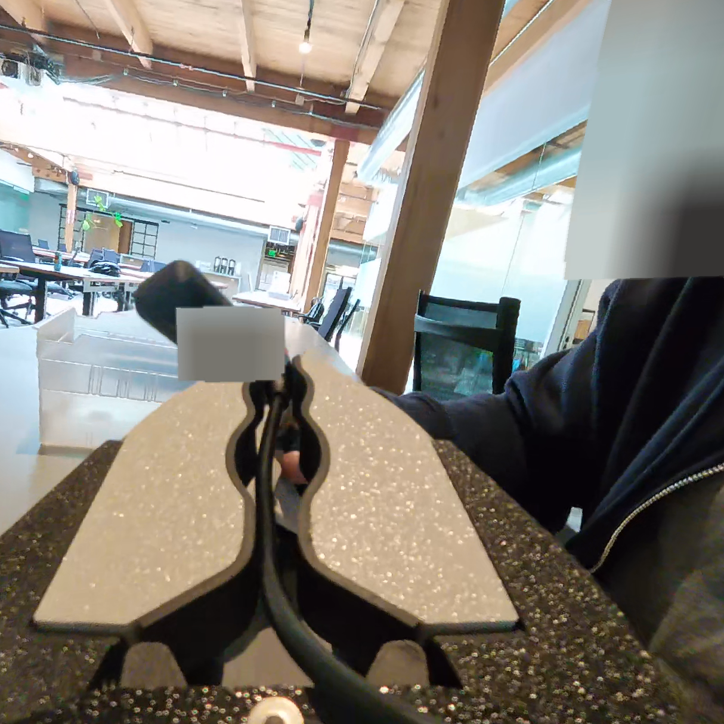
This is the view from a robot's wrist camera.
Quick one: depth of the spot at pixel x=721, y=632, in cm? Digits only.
27.1

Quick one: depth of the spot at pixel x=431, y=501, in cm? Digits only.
8.2

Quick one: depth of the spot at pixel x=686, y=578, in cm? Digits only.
29.5

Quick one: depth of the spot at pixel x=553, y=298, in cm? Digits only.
345.7

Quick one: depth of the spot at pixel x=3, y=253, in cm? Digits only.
450.3

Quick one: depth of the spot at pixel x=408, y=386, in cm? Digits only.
197.0

